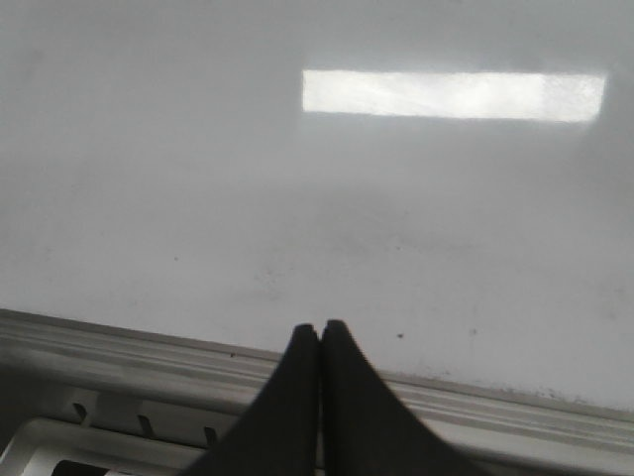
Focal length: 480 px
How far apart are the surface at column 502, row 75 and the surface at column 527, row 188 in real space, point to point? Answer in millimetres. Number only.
46
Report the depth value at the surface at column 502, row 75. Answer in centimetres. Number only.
19.3
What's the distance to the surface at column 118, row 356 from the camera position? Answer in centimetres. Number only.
17.2
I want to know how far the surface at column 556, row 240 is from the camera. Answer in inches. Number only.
7.1
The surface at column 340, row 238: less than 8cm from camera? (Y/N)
N.
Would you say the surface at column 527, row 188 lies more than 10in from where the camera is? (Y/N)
N.
